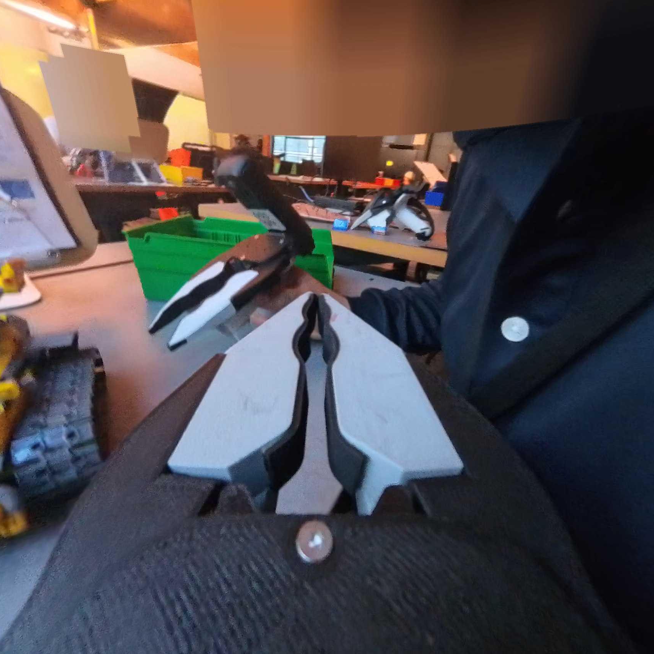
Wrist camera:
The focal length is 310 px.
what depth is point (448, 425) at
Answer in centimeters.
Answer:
7.5 cm
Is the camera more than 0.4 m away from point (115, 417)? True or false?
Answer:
False
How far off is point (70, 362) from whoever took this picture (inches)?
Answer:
9.0 in
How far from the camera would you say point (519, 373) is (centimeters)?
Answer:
17.3 cm
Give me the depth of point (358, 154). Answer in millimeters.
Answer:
1448 mm
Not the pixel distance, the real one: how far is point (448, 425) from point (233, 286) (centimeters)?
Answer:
24.8 cm
